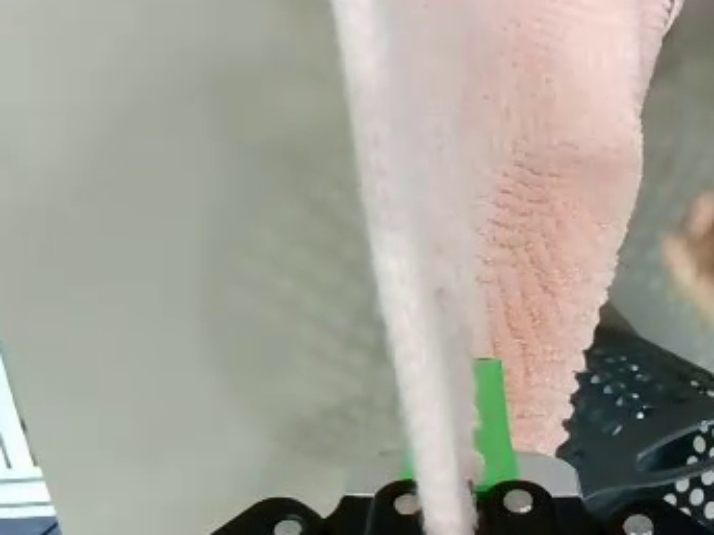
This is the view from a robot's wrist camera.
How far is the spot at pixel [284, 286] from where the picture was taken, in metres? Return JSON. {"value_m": 0.536}
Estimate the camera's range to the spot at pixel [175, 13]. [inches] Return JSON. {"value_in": 18.5}
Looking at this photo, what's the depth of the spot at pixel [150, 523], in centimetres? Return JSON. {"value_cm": 58.0}
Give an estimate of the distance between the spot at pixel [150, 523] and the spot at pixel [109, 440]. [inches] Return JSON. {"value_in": 3.3}
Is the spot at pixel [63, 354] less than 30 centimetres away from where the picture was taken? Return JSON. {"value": false}
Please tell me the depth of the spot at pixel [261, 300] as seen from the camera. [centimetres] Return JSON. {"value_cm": 53.7}
